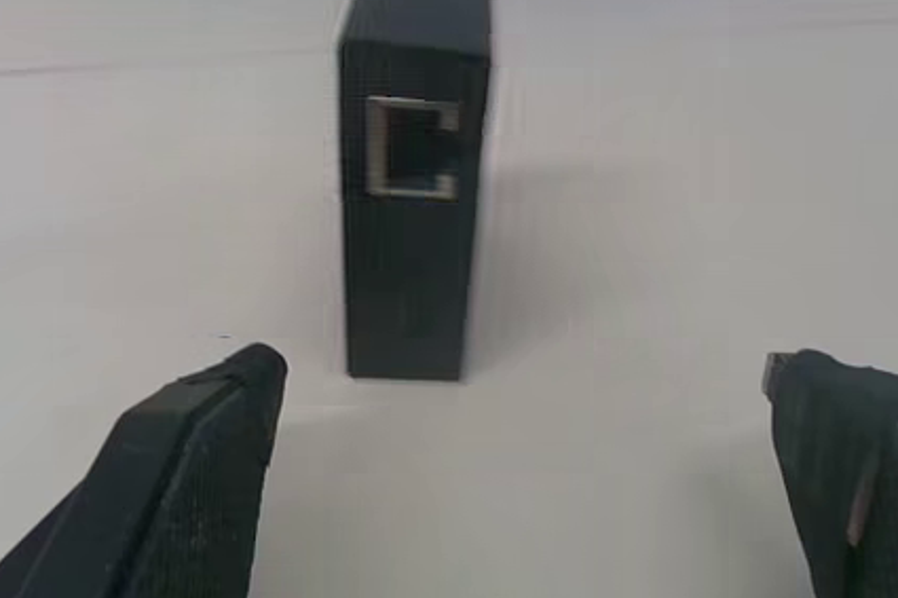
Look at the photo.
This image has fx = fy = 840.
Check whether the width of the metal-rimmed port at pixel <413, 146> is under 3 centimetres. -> Yes
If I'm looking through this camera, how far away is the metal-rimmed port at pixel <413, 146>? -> 10.5 centimetres
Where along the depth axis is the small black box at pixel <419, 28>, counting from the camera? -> 10.1 centimetres
